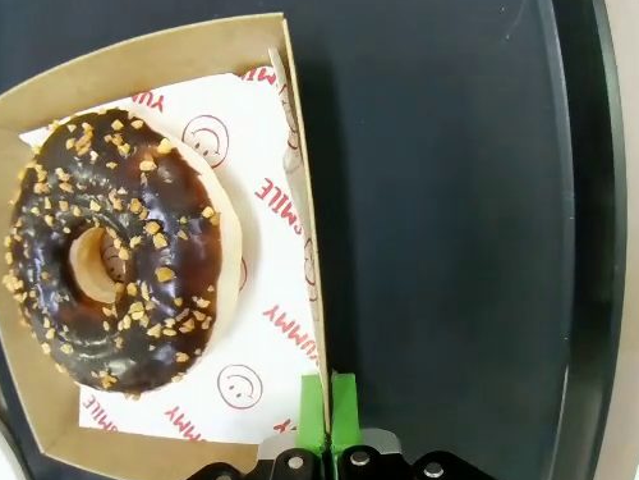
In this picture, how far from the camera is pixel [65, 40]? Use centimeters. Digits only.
16.0

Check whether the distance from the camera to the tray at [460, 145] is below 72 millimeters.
no

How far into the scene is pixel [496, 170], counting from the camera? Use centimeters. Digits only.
13.8

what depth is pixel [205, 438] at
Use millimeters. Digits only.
161

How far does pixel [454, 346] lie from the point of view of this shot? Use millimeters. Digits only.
149

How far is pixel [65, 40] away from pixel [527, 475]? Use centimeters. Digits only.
25.5

